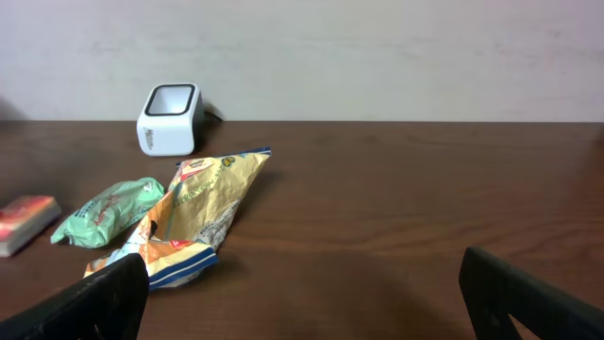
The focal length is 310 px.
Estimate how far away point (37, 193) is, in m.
0.421
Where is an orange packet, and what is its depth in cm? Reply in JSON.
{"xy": [27, 222], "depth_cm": 32.5}
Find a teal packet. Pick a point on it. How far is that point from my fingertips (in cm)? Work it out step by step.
Where the fingertips would meet: at (298, 281), depth ~ 9.5 cm
Teal packet: at (109, 210), depth ~ 32.9 cm
Forward = object depth - fingertip depth = 32.9 - 9.5 = 23.4 cm
Right of the fingertips ~ -20.6 cm
Down from the fingertips ~ 1.0 cm
Distance = sqrt(forward**2 + right**2 + down**2) = sqrt(23.4**2 + (-20.6)**2 + 1.0**2) = 31.2 cm
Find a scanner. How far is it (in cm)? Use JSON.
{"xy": [171, 117], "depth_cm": 47.5}
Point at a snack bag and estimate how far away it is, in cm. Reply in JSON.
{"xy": [203, 212], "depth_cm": 33.6}
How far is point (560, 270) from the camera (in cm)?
28.6
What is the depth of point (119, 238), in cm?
34.0
